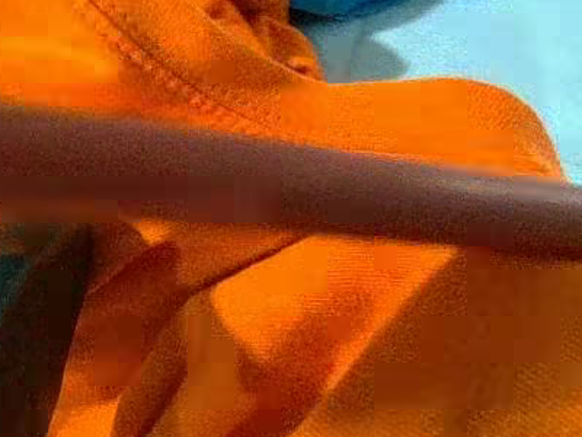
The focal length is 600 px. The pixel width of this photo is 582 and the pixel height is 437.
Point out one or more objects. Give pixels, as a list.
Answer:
- hanger bar (249, 182)

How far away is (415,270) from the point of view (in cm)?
8.3

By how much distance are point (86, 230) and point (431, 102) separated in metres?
0.060

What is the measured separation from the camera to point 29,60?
97 millimetres

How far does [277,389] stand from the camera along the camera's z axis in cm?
9.1

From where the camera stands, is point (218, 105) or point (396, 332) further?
point (218, 105)

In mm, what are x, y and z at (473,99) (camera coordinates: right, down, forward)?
(29, -19, 98)

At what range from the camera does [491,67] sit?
0.232 metres

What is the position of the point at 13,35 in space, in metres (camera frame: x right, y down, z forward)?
(-0.048, -0.032, 0.098)

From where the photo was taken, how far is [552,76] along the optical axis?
22.4 centimetres

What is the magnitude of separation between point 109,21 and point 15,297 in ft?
0.170

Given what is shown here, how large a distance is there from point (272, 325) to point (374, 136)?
35 mm

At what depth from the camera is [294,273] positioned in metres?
0.093

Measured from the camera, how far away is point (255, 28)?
7.88 inches

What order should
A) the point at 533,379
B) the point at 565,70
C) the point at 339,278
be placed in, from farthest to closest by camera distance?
the point at 565,70, the point at 339,278, the point at 533,379

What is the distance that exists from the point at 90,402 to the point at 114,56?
0.061 metres

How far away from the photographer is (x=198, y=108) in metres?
0.101

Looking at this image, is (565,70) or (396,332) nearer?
(396,332)
